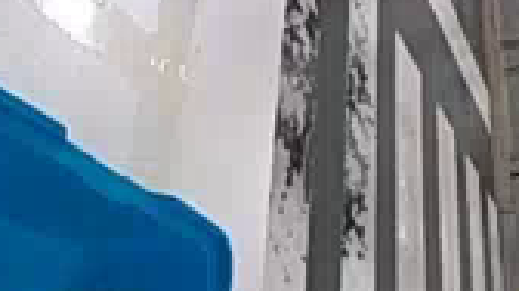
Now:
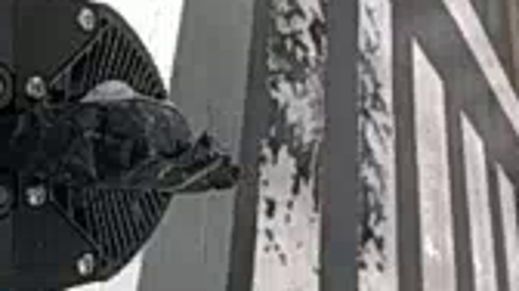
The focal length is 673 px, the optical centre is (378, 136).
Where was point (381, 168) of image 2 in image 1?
[364, 159]
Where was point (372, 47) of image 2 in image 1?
[359, 41]
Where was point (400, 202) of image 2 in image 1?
[379, 192]
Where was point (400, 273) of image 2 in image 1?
[377, 261]
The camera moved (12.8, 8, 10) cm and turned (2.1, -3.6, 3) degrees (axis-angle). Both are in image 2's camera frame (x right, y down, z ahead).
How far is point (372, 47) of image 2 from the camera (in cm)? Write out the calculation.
Same point in image 1: (359, 41)
Lens distortion: small
With the camera's turn undone = (359, 41) rotated by (-2.1, 3.6, -3) degrees = (397, 66)
Parallax in x = 397 - 372 = 25 px
Pixels from centre = 397 - 378 = 19 px
Depth = (focal length · move right - pixels from centre · move ahead) / parallax = (673 · 12.8 - 19 · 10) / 25 = (8614.4 - 190) / 25 = 8424.4 / 25 = 337.0 cm
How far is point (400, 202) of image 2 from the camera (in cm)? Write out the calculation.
Same point in image 1: (379, 192)
Lens distortion: small
With the camera's turn undone = (379, 192) rotated by (-2.1, 3.6, -3) degrees = (425, 216)
Parallax in x = 425 - 400 = 25 px
Pixels from centre = 425 - 378 = 47 px
Depth = (focal length · move right - pixels from centre · move ahead) / parallax = (673 · 12.8 - 47 · 10) / 25 = (8614.4 - 470) / 25 = 8144.4 / 25 = 325.8 cm
